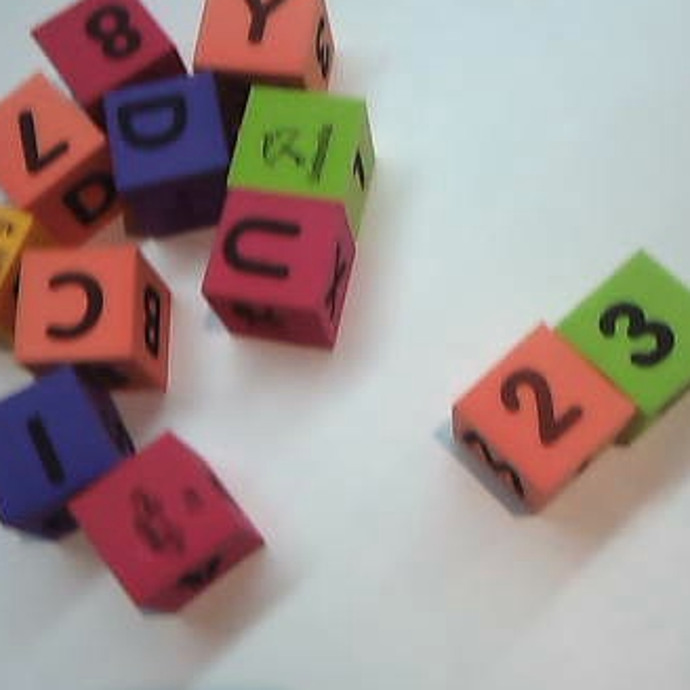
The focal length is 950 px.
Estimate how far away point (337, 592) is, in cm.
40.2
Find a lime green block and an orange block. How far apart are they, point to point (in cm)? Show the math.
Lime green block: at (306, 141), depth ≈ 40.7 cm
Orange block: at (543, 413), depth ≈ 36.3 cm
Difference in the image plane ≈ 14.8 cm
Depth difference = 40.7 - 36.3 = 4.4 cm
Straight-line distance = √(difference in the image plane² + depth difference²) = √(14.8² + 4.4²) = 15.4 cm
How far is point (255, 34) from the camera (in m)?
0.424
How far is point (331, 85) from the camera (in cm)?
47.1
